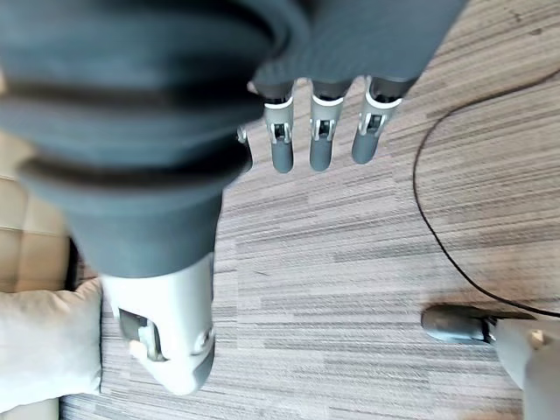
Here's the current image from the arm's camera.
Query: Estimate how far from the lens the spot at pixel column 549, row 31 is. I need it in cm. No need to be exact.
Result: It's about 52 cm away.
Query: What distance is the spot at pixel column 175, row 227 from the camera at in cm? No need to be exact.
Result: The spot at pixel column 175, row 227 sits about 6 cm away.
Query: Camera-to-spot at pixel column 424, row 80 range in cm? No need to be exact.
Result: Roughly 62 cm.
